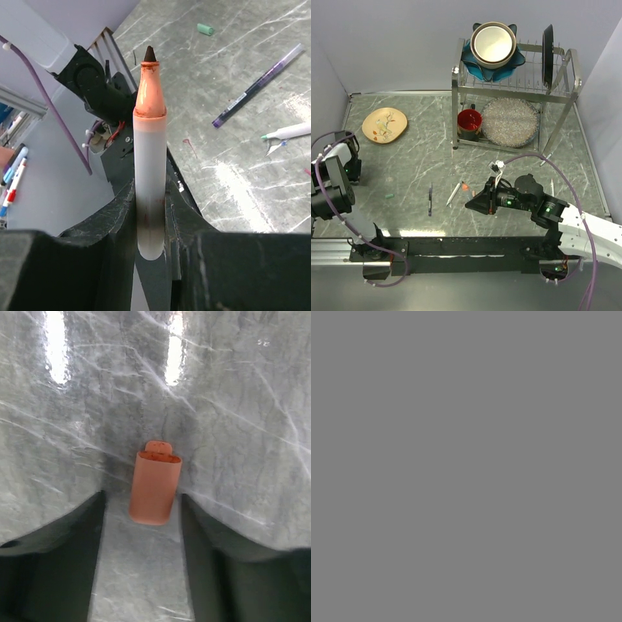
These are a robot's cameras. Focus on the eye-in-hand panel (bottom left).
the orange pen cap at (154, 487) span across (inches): 0.9
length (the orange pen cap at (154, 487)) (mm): 46
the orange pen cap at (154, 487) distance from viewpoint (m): 0.131
